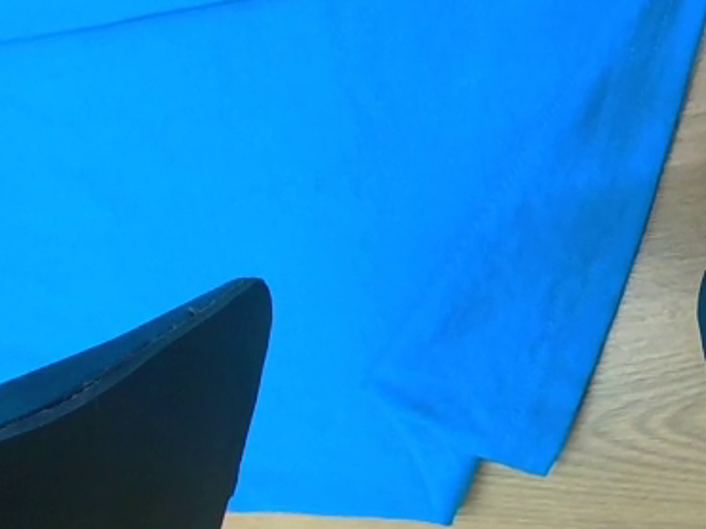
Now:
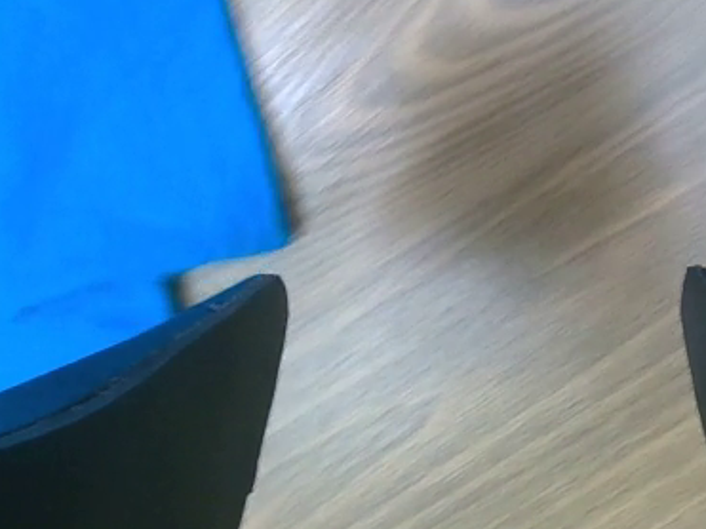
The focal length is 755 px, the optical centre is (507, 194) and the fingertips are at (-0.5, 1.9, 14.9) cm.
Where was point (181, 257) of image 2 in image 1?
[494, 452]
